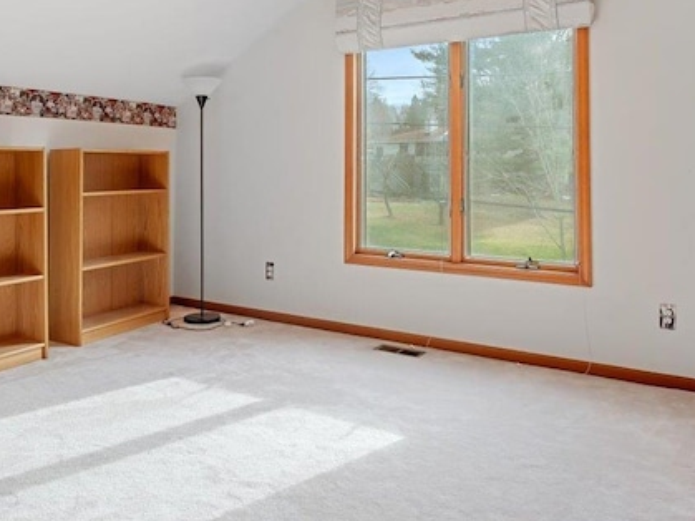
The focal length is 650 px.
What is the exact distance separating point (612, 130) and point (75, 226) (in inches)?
127

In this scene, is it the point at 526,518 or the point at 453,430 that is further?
the point at 453,430

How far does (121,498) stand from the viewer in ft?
7.25

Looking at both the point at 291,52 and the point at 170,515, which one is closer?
the point at 170,515

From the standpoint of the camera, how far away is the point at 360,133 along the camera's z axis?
4.49 meters

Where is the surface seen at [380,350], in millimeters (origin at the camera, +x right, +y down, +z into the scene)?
(203, 561, 4110)

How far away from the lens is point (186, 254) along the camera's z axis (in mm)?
5320

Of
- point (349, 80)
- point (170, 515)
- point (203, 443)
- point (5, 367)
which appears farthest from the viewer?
point (349, 80)

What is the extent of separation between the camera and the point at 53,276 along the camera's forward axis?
4.18 meters

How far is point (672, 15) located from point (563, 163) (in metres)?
0.92

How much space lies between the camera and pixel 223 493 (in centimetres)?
226

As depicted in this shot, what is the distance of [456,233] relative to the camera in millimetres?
4163

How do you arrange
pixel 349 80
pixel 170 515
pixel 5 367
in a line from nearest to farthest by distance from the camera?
pixel 170 515, pixel 5 367, pixel 349 80

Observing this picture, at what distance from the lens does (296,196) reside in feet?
15.4

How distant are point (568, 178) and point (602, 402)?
1287 mm

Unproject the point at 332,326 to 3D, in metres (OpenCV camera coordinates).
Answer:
(-0.11, 0.46, 4.60)

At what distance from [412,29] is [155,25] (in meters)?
1.63

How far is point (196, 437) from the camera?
2746mm

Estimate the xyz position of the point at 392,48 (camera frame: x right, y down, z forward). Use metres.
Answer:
(0.29, -1.39, 4.27)

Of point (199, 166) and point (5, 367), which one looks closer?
point (5, 367)

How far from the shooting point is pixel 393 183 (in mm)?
4422

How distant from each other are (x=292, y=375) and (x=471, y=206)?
1.55m

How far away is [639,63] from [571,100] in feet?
1.31
